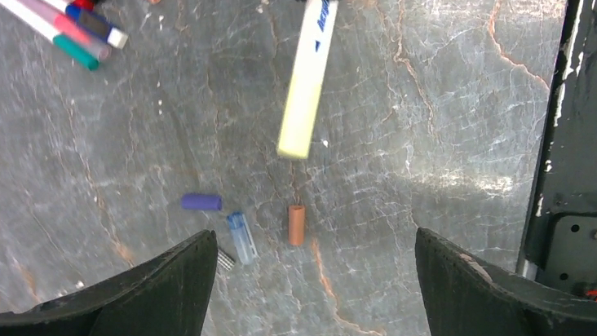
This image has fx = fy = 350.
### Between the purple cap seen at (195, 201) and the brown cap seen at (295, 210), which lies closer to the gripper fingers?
closer: the brown cap

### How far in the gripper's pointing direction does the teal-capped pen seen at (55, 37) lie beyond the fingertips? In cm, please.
About 17.2cm, forward only.

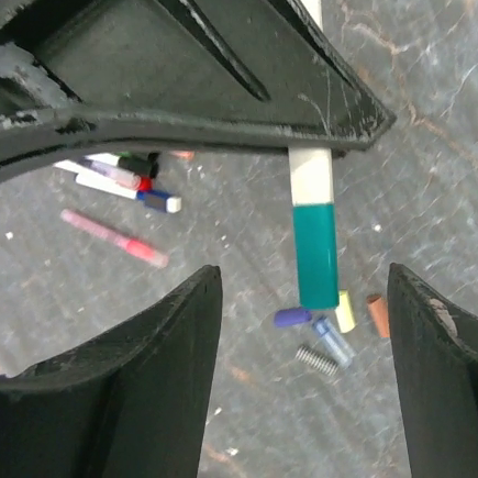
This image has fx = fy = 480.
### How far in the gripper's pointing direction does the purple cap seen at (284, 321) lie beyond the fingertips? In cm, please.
About 10.1cm, forward only.

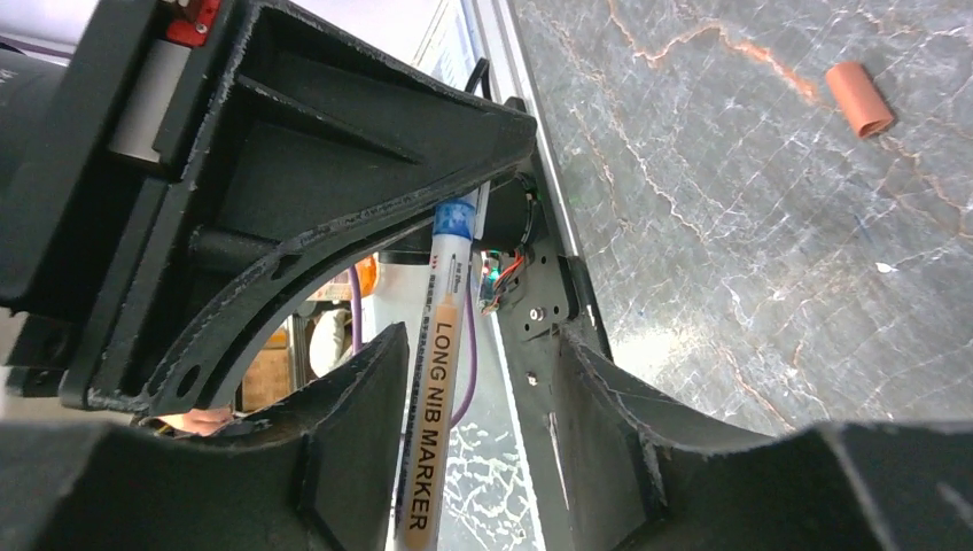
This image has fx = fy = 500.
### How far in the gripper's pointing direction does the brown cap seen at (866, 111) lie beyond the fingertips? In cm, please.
About 9.1cm, forward only.

